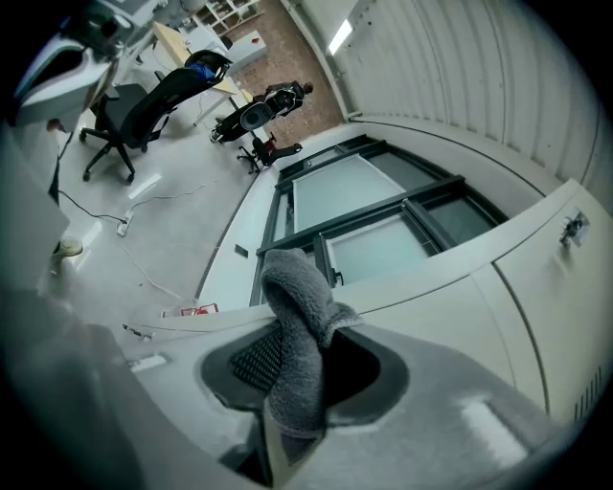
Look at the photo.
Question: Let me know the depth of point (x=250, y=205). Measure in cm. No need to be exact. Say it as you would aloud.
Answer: one hundred seventy-nine centimetres

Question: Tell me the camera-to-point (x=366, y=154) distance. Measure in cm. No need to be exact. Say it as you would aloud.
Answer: two hundred twenty-five centimetres

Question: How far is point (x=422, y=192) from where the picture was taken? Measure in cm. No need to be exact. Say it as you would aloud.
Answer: one hundred two centimetres

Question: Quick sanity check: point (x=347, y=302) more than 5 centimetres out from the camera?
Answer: yes

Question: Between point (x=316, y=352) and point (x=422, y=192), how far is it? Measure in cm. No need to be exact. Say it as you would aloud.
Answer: one hundred forty-eight centimetres

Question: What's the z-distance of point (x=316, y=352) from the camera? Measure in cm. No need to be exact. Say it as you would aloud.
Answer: eight centimetres

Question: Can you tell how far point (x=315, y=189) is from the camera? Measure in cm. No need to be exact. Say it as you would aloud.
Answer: two hundred seven centimetres

